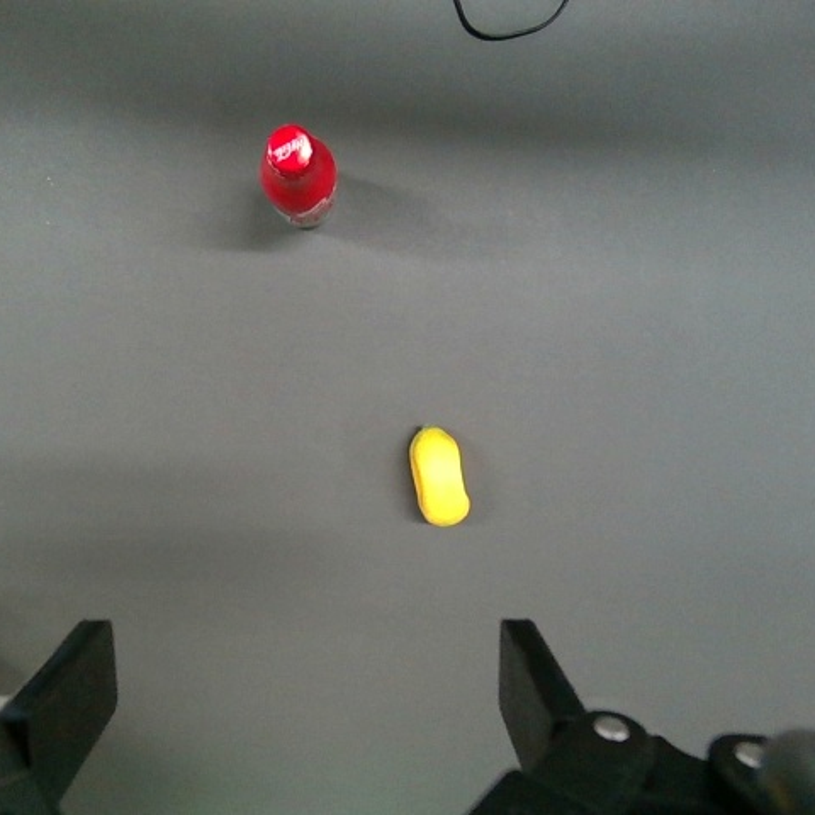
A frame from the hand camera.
Operator: my fingertips and the bottle: how far apart?
a. 22 in b. 11 in
Robot: b
